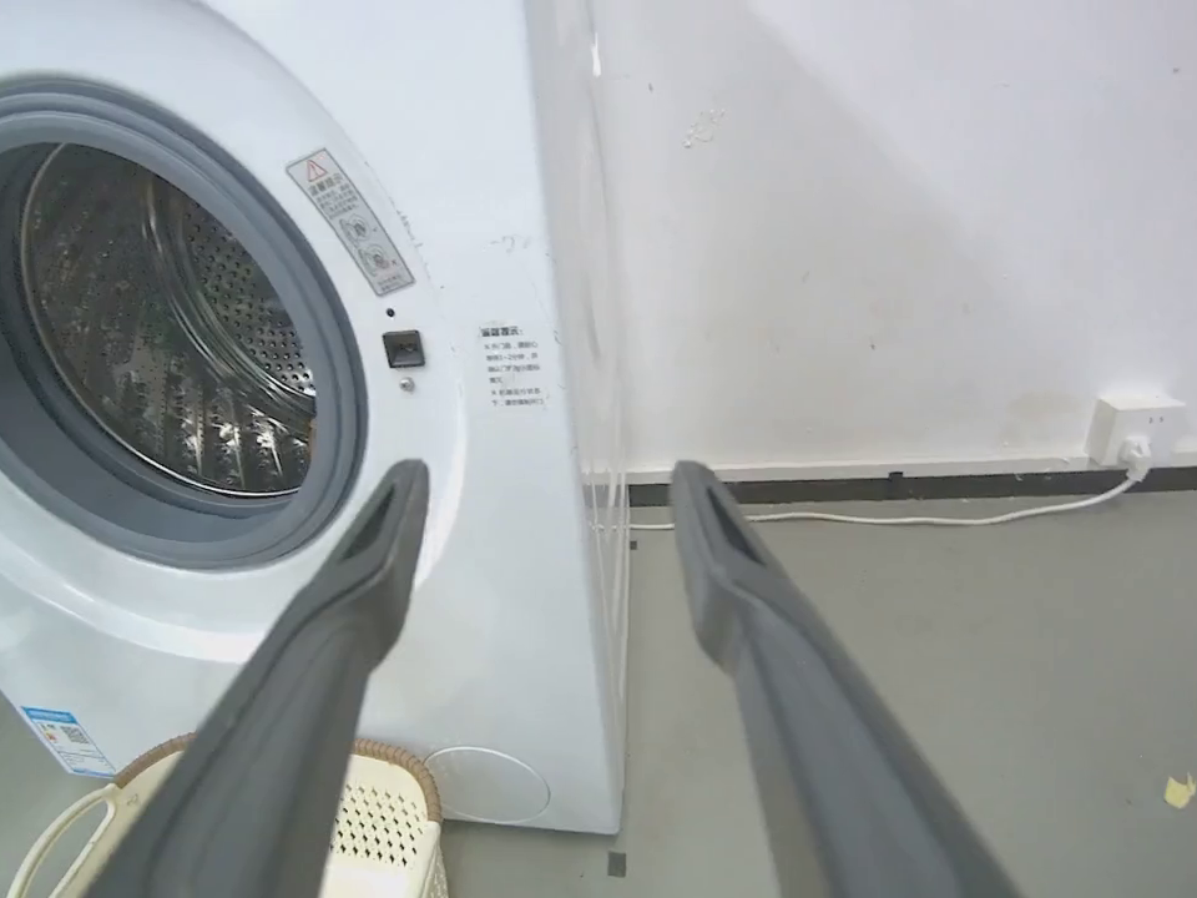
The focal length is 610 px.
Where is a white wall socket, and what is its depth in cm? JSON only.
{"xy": [1147, 415], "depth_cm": 77.2}
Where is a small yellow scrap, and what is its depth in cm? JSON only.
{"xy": [1180, 790], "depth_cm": 51.0}
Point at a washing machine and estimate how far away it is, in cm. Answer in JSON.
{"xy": [66, 409], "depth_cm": 51.8}
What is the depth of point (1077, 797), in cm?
52.3
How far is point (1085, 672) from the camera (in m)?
0.627
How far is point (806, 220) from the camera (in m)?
0.755
